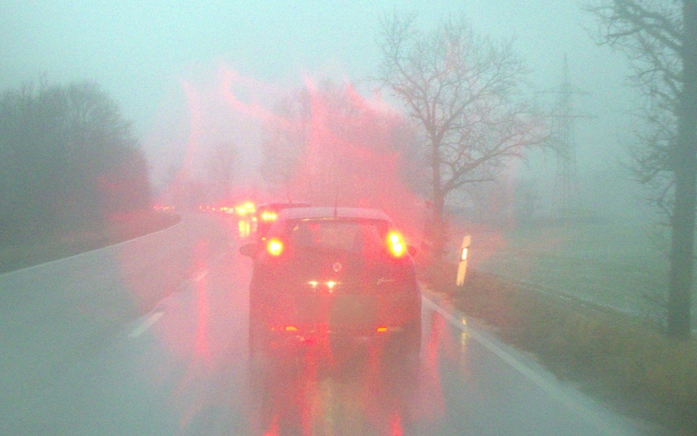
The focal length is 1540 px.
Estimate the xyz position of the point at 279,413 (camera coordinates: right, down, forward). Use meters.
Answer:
(-0.62, 1.75, 13.78)

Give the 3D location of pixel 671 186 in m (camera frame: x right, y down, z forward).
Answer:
(5.68, -0.56, 27.16)

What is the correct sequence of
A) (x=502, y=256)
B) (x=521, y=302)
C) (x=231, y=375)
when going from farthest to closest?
(x=502, y=256) → (x=521, y=302) → (x=231, y=375)

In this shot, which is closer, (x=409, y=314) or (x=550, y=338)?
(x=409, y=314)

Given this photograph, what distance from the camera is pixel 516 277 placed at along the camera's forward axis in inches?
1047

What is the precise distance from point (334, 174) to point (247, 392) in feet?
6.86

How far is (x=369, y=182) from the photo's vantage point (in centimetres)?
1378

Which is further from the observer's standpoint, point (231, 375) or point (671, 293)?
point (671, 293)

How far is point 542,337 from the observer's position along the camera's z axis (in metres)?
16.1

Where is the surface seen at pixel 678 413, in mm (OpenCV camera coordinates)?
(2377, 1394, 11107)

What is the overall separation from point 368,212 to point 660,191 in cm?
1434

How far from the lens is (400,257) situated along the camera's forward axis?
45.5 feet

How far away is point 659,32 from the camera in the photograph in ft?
89.8

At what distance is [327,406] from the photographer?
1371cm

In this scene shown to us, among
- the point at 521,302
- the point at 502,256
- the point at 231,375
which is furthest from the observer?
the point at 502,256

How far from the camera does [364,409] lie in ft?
45.2

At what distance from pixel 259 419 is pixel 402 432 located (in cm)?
129

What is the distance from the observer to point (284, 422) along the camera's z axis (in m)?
13.5

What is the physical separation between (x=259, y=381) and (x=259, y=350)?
0.94 feet

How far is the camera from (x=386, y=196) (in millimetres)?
13827

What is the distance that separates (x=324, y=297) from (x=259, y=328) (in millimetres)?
649

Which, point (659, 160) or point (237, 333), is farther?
point (659, 160)

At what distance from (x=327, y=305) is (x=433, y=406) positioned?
4.27 feet
